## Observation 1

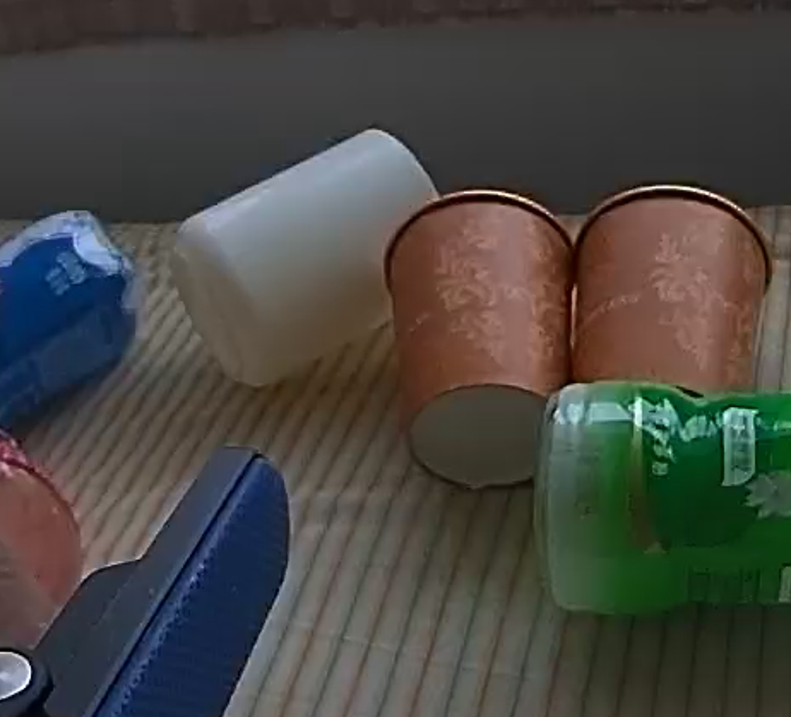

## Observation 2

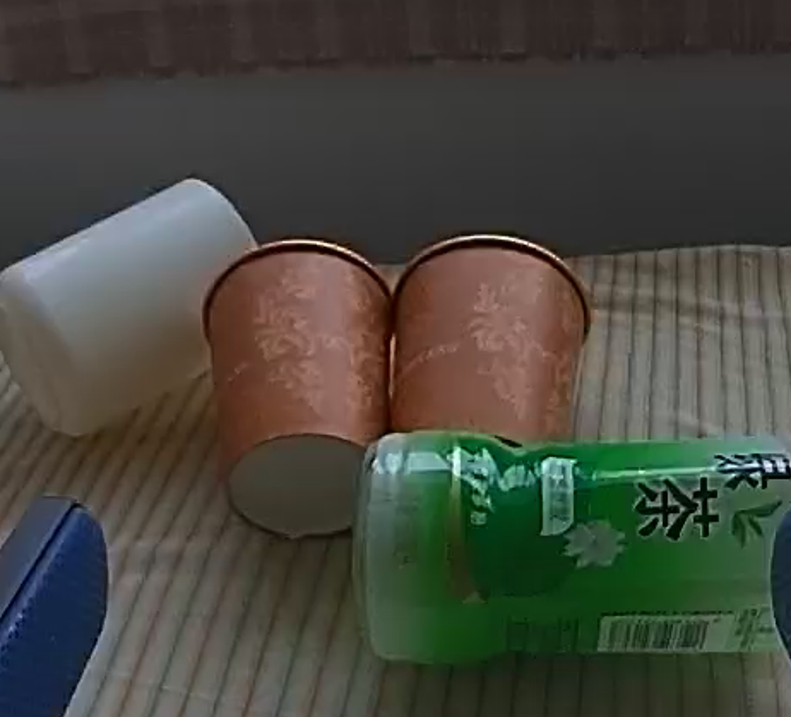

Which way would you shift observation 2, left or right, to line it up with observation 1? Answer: right
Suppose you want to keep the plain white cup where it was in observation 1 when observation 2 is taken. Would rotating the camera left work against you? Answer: no
